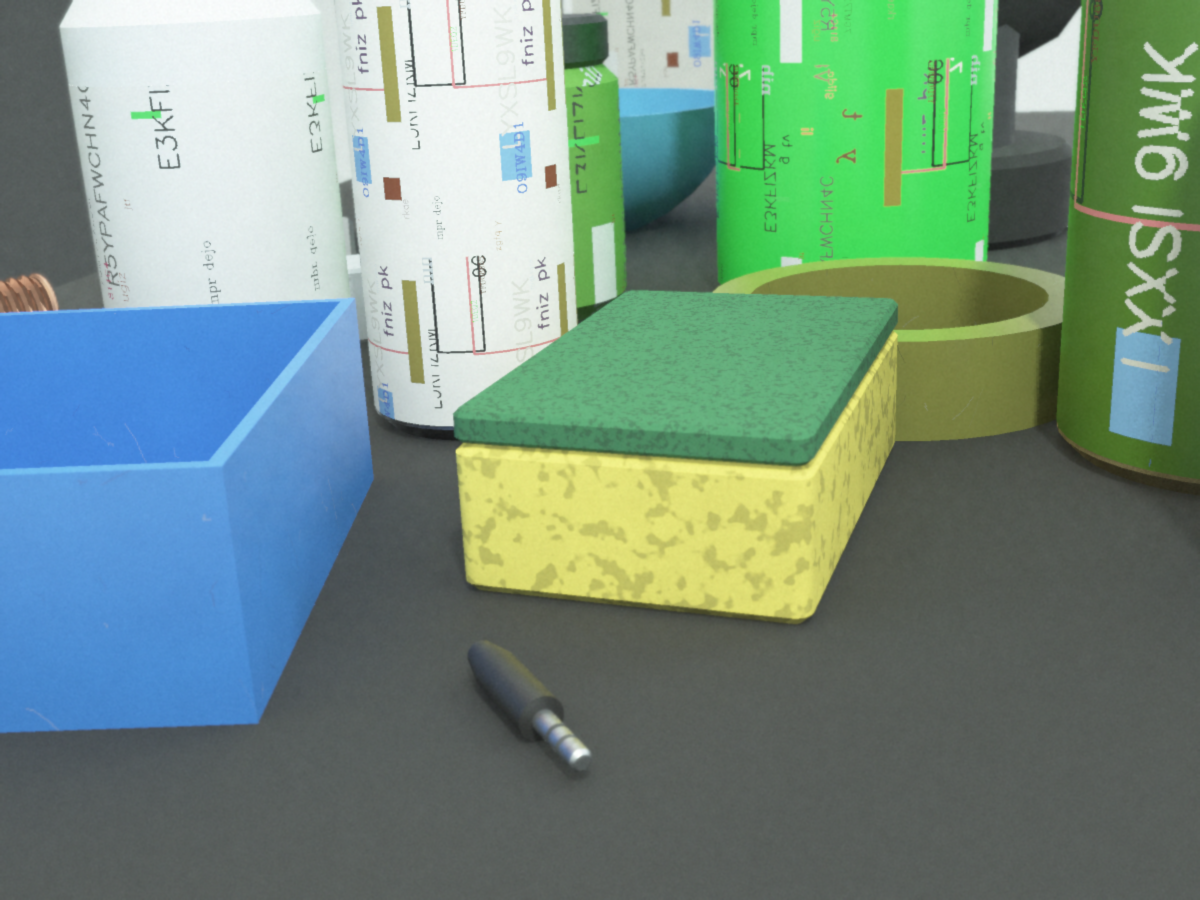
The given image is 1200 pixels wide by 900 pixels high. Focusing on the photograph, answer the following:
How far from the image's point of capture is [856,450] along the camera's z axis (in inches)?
10.79

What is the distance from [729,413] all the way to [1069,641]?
0.067m

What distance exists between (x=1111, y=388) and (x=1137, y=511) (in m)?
0.027

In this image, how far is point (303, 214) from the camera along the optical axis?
37.1 cm

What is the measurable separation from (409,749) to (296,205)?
0.199m

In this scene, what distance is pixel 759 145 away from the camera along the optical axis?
0.436 metres

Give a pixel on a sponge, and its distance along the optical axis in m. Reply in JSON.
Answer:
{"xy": [682, 453], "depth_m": 0.238}

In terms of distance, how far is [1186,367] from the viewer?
0.921 ft

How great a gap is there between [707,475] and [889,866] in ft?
0.259

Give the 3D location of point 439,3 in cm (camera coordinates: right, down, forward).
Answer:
(-3.5, -9.8, 31.0)

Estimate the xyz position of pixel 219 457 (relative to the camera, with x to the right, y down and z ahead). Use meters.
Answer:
(-0.056, 0.001, 0.209)

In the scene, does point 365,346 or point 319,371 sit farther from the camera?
point 365,346

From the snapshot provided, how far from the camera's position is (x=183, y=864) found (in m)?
0.185

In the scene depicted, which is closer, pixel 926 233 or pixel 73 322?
pixel 73 322

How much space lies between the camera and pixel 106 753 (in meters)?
0.212

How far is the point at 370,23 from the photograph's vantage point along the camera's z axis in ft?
1.038

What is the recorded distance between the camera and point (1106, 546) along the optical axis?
0.268 metres

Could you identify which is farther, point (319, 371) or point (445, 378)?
point (445, 378)
